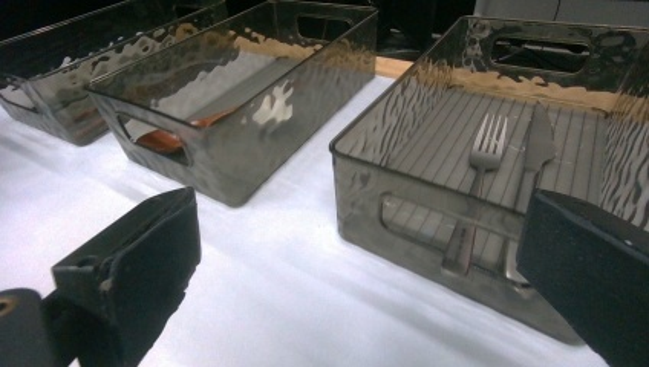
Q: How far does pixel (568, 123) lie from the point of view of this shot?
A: approx. 308 mm
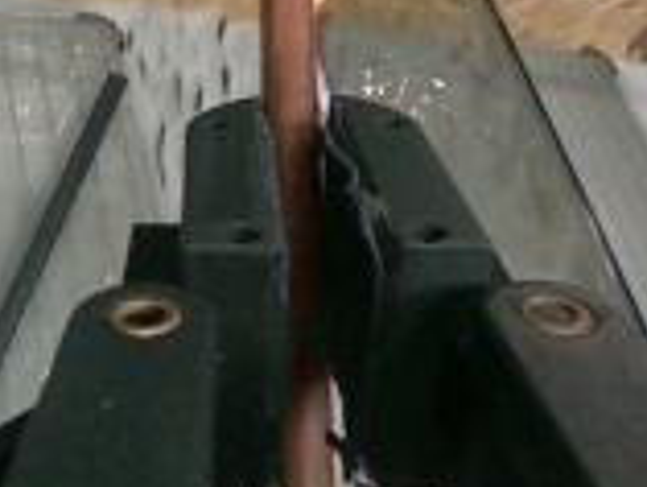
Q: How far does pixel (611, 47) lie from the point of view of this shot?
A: approx. 384 mm
